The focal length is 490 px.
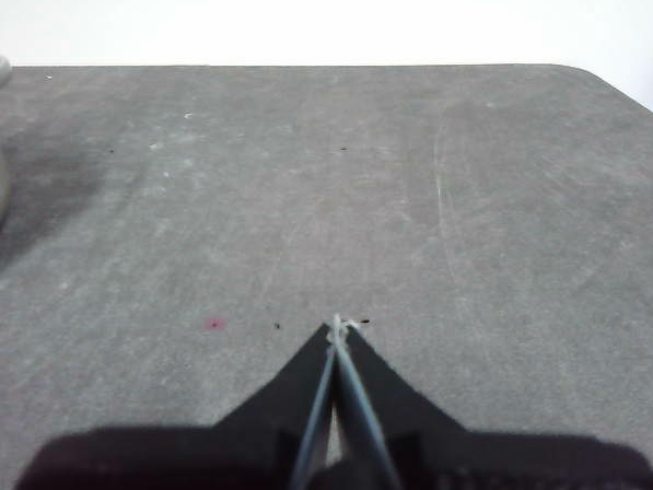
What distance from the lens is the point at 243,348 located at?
276mm

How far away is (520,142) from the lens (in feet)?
1.627

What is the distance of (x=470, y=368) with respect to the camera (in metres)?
0.264

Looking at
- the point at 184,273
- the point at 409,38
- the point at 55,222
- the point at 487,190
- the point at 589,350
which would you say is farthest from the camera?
the point at 409,38

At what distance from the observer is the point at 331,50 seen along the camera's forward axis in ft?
2.295

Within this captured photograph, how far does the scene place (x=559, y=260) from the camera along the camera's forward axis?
13.32 inches

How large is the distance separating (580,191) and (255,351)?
12.18 inches

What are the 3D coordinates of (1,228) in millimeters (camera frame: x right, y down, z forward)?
(-238, -13, 371)

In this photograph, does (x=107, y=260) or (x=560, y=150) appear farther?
(x=560, y=150)

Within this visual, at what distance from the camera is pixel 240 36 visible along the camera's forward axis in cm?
68.4

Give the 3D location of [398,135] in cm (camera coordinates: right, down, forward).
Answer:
(7.5, -11.5, 51.1)

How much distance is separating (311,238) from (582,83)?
1.653 ft

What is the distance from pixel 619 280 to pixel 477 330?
0.376ft

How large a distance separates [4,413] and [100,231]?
0.154m

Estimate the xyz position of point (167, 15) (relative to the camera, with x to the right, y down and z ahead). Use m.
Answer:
(-0.212, -0.307, 0.666)

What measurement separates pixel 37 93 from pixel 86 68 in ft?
0.348

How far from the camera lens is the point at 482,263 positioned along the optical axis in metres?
0.338

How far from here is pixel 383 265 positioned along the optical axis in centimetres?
33.6

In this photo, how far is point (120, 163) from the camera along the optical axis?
17.98 inches

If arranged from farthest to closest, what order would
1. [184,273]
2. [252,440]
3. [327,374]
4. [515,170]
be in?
[515,170], [184,273], [327,374], [252,440]

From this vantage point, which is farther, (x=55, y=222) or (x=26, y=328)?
(x=55, y=222)

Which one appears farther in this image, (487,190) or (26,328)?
(487,190)

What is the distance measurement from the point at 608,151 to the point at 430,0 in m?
0.332
